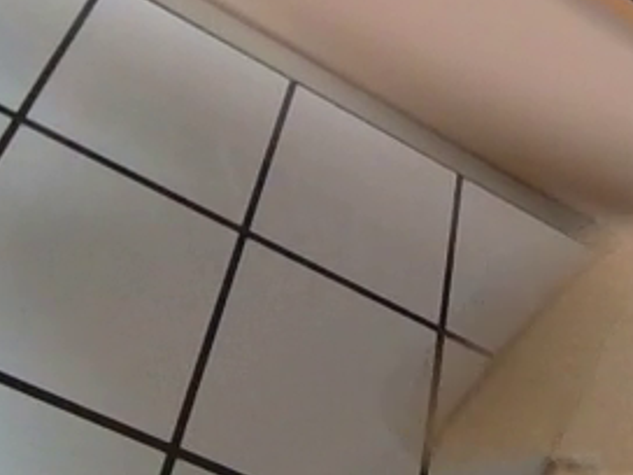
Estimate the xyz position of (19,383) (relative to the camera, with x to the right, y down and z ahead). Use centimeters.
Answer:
(-9.6, 4.7, 30.9)

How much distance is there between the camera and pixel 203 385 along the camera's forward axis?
1.122 ft

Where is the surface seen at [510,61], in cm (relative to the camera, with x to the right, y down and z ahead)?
(10.0, -9.0, 46.4)

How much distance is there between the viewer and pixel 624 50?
1.464 ft

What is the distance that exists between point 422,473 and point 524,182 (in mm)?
203

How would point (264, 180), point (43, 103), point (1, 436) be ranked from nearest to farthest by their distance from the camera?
1. point (1, 436)
2. point (43, 103)
3. point (264, 180)

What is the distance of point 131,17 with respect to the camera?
0.418 meters

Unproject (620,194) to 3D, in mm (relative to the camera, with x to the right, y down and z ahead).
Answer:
(173, -25, 515)

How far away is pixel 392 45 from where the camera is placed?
0.469m

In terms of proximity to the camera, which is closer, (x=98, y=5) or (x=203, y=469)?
(x=203, y=469)

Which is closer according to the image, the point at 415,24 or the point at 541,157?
the point at 415,24

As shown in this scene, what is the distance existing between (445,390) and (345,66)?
0.582 ft

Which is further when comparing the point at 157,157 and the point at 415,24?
the point at 415,24

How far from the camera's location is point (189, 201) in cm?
38.1

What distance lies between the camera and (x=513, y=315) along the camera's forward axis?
0.440 m

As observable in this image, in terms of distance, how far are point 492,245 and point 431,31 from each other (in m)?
0.112

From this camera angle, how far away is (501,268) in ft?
1.487

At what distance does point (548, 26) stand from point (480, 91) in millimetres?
53

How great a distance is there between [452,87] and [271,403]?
0.695ft

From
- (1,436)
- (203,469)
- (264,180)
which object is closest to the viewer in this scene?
(1,436)

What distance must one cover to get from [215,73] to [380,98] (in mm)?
99

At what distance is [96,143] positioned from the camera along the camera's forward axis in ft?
1.225

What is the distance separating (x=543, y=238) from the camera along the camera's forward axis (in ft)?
1.577
